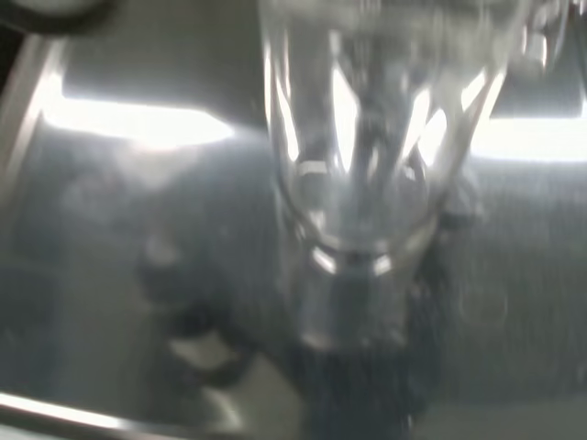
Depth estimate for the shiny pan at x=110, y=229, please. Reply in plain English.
The camera is separated from the shiny pan at x=110, y=229 by 156 millimeters.
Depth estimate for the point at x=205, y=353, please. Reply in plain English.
The camera is separated from the point at x=205, y=353 by 141 millimeters.
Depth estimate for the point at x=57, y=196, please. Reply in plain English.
The camera is separated from the point at x=57, y=196 by 161 millimeters.
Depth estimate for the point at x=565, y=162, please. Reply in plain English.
The camera is separated from the point at x=565, y=162 by 166 millimeters.
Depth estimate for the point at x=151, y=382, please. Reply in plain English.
The camera is separated from the point at x=151, y=382 by 138 millimeters.
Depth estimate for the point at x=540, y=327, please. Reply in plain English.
The camera is separated from the point at x=540, y=327 by 144 millimeters.
